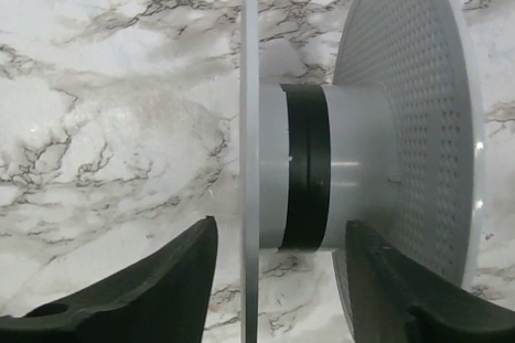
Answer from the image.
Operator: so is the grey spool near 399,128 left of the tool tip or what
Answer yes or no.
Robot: no
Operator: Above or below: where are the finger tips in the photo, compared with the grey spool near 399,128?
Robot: below
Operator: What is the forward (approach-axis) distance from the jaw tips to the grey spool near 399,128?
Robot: 1.7 inches
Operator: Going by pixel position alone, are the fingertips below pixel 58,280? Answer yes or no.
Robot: no
